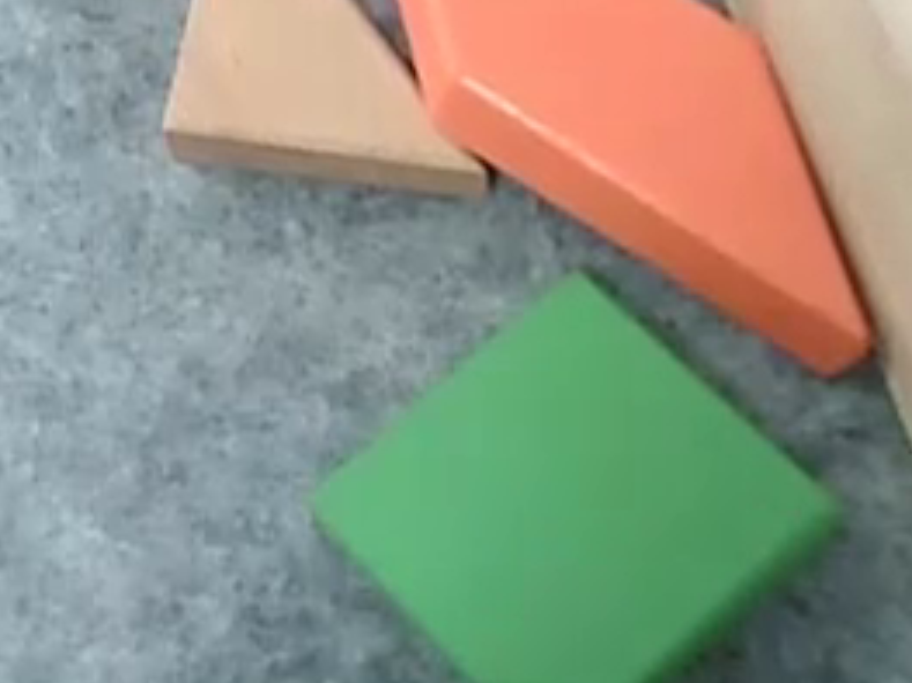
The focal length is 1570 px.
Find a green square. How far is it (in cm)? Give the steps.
Position in the image: (573, 518)
Endpoints: (432, 644), (710, 387)
Span in pixels = sqrt((710 - 432)**2 + (644 - 387)**2) = 379 px
Actual span ~ 3.3 cm
Distance from the camera = focal length * actual span / span in pixels = 1570 * 3.3 / 379 = 13.7 cm
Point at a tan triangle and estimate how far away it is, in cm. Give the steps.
Position in the image: (286, 60)
Endpoints: (180, 158), (366, 14)
Span in pixels = sqrt((366 - 180)**2 + (158 - 14)**2) = 235 px
Actual span ~ 2.3 cm
Distance from the camera = focal length * actual span / span in pixels = 1570 * 2.3 / 235 = 15.4 cm
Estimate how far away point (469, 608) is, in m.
0.136
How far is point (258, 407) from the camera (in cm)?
15.8
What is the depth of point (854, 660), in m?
0.144
